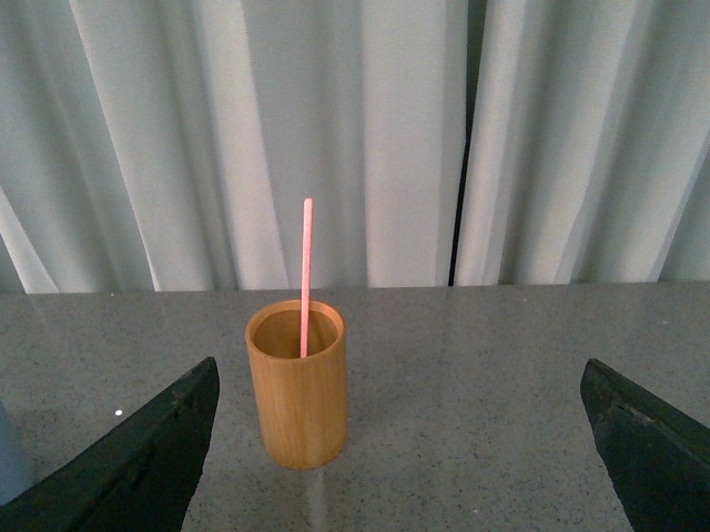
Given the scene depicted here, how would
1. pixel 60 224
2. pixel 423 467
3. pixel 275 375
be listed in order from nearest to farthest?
1. pixel 275 375
2. pixel 423 467
3. pixel 60 224

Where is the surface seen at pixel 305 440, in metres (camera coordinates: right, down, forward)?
(-0.042, 0.143, 0.372)

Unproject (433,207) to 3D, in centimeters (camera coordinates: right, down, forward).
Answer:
(10.4, -8.6, 59.4)

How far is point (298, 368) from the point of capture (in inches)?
13.04

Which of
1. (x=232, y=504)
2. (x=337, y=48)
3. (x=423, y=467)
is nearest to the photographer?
(x=232, y=504)

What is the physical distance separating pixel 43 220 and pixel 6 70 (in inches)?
7.38

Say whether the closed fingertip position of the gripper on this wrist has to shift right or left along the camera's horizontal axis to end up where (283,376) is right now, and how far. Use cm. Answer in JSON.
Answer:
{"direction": "left", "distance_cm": 6.3}

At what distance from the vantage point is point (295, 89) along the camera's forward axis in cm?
51.3

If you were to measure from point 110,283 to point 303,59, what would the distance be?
469 millimetres

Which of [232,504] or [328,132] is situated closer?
[232,504]

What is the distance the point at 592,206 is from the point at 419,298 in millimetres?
270

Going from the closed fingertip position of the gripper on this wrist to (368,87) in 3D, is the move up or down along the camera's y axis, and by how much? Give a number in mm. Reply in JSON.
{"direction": "up", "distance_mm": 238}

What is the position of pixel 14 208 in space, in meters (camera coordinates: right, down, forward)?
(-0.450, -0.083, 0.577)

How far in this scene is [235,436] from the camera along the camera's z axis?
427 mm

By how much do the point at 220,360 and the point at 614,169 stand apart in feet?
1.94

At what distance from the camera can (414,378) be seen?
49.5 cm

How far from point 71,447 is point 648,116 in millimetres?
770

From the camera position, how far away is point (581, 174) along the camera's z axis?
0.56m

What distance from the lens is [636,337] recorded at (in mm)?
554

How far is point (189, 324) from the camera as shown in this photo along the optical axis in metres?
0.59

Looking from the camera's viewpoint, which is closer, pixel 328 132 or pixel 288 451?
pixel 288 451

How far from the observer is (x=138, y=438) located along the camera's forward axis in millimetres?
73

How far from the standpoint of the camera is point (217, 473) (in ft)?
1.29

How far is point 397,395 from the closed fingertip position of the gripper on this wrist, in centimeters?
39.1

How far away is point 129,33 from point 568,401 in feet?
2.01

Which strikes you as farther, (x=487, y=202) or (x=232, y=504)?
(x=487, y=202)

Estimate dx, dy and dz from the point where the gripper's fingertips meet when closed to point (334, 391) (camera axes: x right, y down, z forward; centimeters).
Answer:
(-2.5, 7.6, 26.3)
